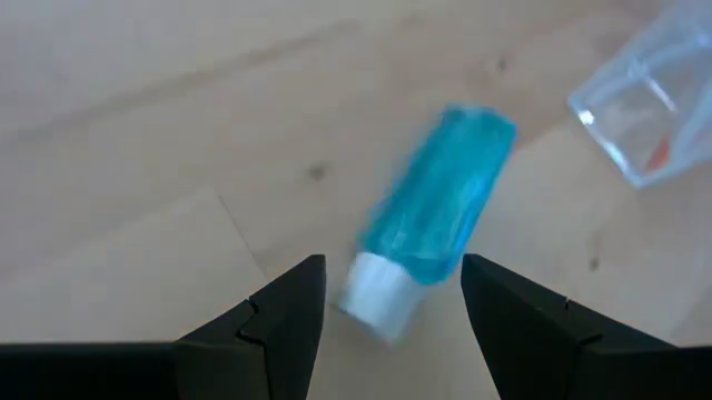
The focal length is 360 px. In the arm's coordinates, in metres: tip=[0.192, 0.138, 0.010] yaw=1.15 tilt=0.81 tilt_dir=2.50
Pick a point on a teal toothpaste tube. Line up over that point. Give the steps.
Teal toothpaste tube: at (438, 195)
Where the gripper would land: (387, 270)
Error right in the picture ≈ 0.018 m
Error up in the picture ≈ 0.026 m
Picture right, in the arm's axes = (cos(yaw), sin(yaw)) = (cos(1.15), sin(1.15)) = (0.408, 0.913)
Picture up, in the arm's axes = (-sin(yaw), cos(yaw)) = (-0.913, 0.408)
Move = error right · picture right + error up · picture up = 0.018 · (0.408, 0.913) + 0.026 · (-0.913, 0.408) = (-0.016, 0.027) m
Target = tip + move = (0.192, 0.138) + (-0.016, 0.027) = (0.176, 0.165) m
Length of the move = √((-0.016)² + 0.027²) = 0.031 m
Already lined up (within 0.02 m)? 0.031 ≥ 0.02, so no
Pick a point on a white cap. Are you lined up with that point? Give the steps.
White cap: at (373, 298)
Where the gripper would land: (387, 270)
Error right in the picture ≈ -0.003 m
Error up in the picture ≈ -0.008 m
Picture right, in the arm's axes = (cos(yaw), sin(yaw)) = (cos(1.15), sin(1.15)) = (0.408, 0.913)
Picture up, in the arm's axes = (-sin(yaw), cos(yaw)) = (-0.913, 0.408)
Move = error right · picture right + error up · picture up = -0.003 · (0.408, 0.913) + (-0.008) · (-0.913, 0.408) = (0.006, -0.006) m
Target = tip + move = (0.192, 0.138) + (0.006, -0.006) = (0.198, 0.132) m
Length of the move = √(0.006² + (-0.006)²) = 0.008 m
Lined up (within 0.02 m)? 0.008 < 0.02, so yes
